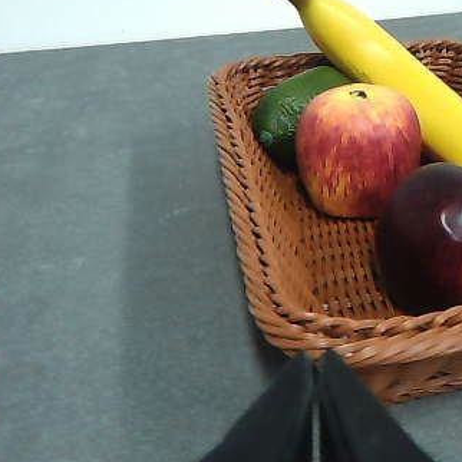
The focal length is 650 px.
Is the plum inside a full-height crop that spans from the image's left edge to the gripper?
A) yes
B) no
B
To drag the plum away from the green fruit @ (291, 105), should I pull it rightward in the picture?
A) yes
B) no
A
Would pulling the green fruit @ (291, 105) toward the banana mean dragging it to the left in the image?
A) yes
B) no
B
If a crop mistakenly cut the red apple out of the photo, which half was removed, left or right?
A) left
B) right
B
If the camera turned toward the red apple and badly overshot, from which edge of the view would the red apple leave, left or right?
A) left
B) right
A
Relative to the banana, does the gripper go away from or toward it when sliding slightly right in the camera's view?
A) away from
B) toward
B
